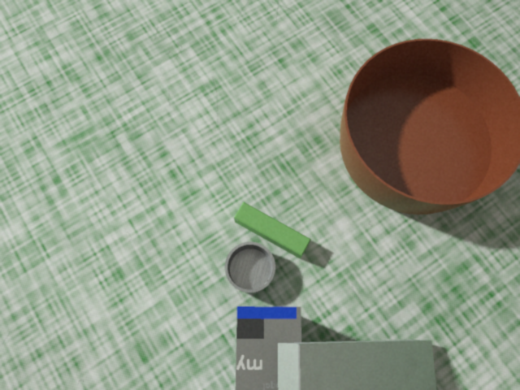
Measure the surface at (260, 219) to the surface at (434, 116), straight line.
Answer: 14.5 centimetres
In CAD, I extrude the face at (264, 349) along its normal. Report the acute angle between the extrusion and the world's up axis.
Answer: 0 degrees
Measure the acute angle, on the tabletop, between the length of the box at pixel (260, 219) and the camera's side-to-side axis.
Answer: 30 degrees
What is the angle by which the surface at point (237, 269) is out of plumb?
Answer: 90 degrees
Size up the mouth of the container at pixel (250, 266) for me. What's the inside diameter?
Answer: 2.8 centimetres
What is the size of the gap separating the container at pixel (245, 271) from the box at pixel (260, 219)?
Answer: 0.7 centimetres
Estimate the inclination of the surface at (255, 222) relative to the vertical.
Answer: 89 degrees
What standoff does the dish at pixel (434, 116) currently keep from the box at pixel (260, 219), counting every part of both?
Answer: 5.0 centimetres
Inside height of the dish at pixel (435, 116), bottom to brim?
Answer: 3.5 centimetres
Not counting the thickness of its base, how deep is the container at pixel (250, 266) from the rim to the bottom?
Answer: 1.2 centimetres
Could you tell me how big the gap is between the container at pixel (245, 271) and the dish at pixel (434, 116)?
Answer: 7.5 centimetres
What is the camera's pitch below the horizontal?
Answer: 74 degrees
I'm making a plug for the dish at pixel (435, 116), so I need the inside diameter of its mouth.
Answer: 11.1 centimetres
